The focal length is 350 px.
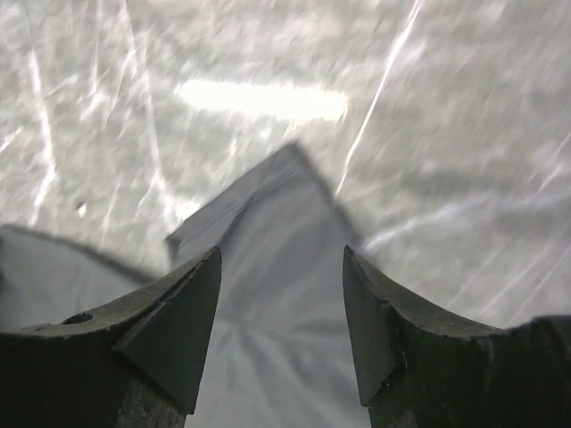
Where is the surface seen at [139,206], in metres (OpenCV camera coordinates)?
(-0.117, -0.004, 0.268)

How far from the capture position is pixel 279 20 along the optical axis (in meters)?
0.197

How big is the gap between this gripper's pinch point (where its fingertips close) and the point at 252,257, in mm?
99

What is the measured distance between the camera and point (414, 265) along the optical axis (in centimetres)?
20.7

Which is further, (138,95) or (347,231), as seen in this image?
(138,95)

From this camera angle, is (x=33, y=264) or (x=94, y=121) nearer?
(x=94, y=121)

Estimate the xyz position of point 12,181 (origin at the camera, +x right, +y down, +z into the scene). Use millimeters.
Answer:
(-252, -28, 311)

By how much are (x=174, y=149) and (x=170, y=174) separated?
0.73 inches

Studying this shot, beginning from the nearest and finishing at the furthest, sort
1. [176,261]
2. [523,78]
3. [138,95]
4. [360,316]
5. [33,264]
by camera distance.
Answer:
[360,316]
[523,78]
[138,95]
[176,261]
[33,264]

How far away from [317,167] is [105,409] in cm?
16.8

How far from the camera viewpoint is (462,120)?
180mm

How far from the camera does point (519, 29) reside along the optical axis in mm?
162

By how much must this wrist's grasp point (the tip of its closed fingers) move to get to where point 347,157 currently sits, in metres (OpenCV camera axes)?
(0.037, -0.050, 0.055)

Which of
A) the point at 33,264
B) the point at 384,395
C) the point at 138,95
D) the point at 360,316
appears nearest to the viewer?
the point at 384,395

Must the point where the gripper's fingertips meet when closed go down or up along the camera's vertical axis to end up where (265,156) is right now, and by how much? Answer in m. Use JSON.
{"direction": "up", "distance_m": 0.054}

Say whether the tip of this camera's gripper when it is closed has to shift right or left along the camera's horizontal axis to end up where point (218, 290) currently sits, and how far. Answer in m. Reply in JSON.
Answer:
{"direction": "left", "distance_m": 0.025}

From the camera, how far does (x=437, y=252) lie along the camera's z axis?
0.659ft

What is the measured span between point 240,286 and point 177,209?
7.3cm

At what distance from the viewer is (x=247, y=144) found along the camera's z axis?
224 mm

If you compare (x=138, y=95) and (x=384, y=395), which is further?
(x=138, y=95)

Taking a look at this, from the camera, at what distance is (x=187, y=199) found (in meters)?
0.251

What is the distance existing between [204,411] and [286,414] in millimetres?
80

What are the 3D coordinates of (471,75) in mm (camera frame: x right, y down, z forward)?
(89, -68, 173)

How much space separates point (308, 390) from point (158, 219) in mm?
170

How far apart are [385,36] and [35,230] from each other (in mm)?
333

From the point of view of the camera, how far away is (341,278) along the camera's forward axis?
22.5 centimetres

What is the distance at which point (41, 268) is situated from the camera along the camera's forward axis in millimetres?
327
